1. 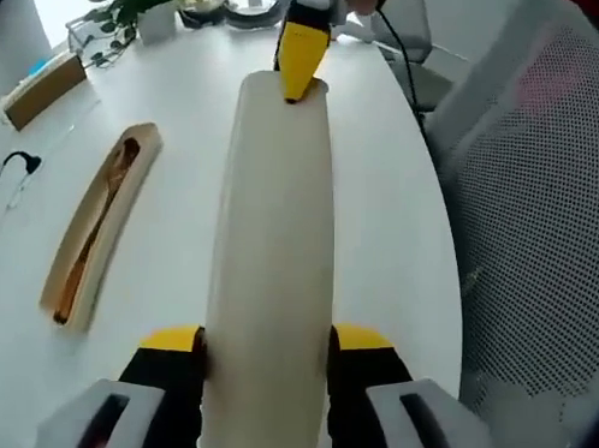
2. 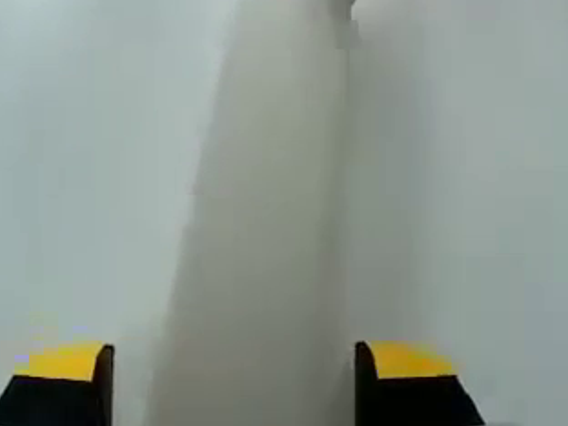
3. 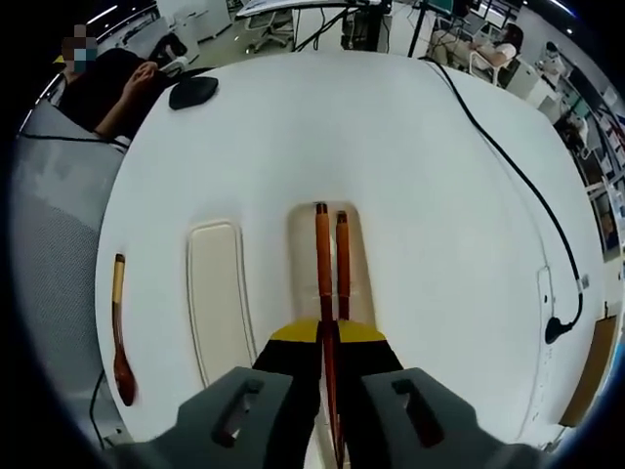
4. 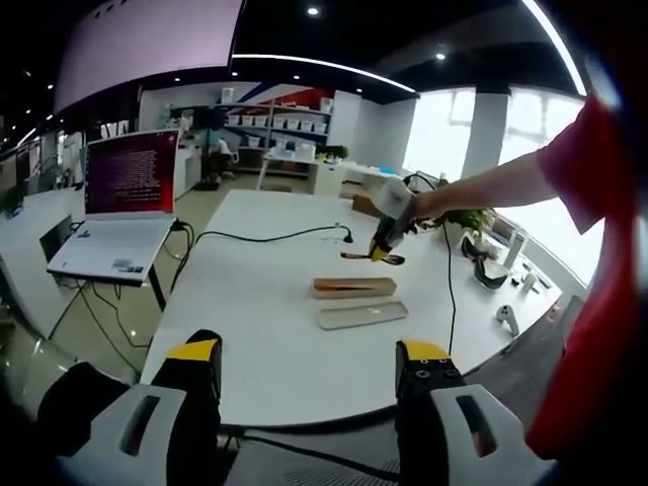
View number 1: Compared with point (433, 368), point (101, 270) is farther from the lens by 2.7cm.
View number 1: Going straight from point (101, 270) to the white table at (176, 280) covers 7.6cm.
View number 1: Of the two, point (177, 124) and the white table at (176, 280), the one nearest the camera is the white table at (176, 280).
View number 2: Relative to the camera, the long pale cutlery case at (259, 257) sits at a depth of 15.8cm.
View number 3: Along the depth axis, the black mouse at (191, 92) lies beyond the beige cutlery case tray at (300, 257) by 6.5cm.
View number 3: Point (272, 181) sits 18.1cm from the camera.
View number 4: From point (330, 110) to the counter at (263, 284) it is 606.2cm.
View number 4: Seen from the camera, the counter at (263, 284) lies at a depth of 52.2cm.
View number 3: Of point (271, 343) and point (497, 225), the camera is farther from point (497, 225).
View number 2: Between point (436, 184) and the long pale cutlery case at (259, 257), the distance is 8.9cm.
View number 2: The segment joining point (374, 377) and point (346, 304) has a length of 6.2cm.
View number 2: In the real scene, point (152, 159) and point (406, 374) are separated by 13.9cm, point to point.
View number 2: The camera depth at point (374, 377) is 9.1cm.
